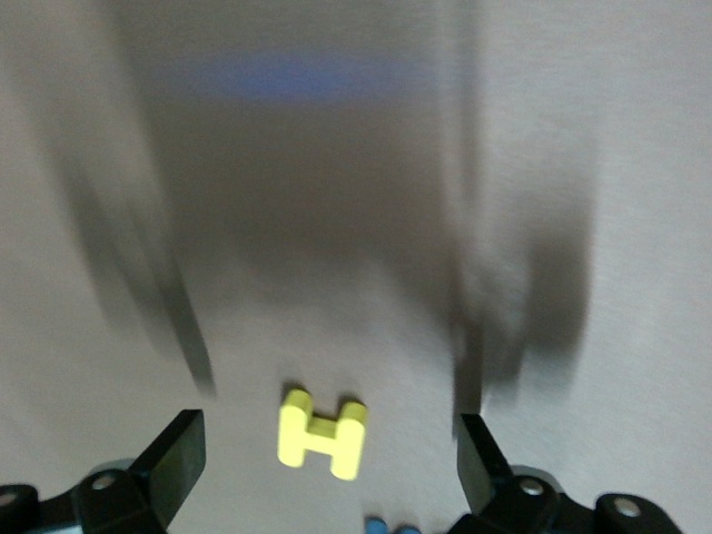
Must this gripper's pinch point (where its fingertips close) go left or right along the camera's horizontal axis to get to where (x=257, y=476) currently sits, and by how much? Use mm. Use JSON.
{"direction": "left", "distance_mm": 32}

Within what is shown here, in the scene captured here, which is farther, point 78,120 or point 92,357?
point 92,357

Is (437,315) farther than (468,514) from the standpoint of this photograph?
Yes

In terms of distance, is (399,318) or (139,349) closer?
(399,318)

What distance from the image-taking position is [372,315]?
0.429 feet

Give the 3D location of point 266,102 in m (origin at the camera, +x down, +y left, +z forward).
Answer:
(-0.042, 0.023, 0.107)

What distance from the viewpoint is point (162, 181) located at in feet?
0.401

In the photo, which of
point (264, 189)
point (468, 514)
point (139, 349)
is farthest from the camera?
point (139, 349)

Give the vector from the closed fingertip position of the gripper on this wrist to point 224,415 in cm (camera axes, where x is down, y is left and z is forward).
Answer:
(-0.8, 4.1, -0.1)

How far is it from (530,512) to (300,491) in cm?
10.9

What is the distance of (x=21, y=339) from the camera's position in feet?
0.537

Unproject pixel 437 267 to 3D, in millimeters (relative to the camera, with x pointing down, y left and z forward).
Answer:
(-1, -22, 120)

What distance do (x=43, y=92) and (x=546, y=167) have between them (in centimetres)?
13.3

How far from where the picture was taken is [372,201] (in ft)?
0.376

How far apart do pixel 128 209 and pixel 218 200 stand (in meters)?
0.030

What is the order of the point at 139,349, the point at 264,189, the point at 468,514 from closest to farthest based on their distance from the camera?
the point at 468,514
the point at 264,189
the point at 139,349

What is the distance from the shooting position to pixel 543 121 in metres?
0.098

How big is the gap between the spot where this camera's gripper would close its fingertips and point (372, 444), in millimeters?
17

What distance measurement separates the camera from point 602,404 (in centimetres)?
13.1

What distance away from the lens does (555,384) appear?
0.131 meters

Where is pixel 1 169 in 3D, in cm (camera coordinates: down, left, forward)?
(-3.1, 10.8, 13.0)

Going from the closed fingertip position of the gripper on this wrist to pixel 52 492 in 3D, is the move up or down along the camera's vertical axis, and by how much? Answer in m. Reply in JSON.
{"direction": "down", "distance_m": 0.046}

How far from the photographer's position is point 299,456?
0.150 metres

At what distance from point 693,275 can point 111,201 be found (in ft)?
0.530

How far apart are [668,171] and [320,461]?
0.478 feet

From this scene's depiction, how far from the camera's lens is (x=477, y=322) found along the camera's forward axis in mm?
125
